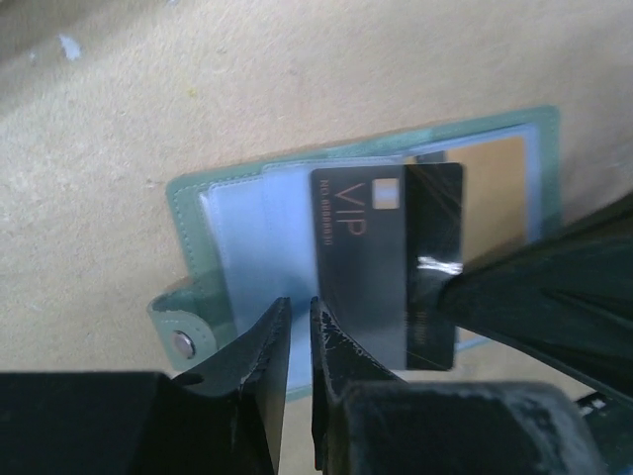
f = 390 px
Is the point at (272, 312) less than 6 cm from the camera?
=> no
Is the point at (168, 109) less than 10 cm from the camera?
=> no
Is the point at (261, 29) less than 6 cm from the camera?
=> no
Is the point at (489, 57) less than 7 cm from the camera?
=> no
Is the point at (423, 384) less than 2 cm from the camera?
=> no
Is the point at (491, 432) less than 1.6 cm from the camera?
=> no
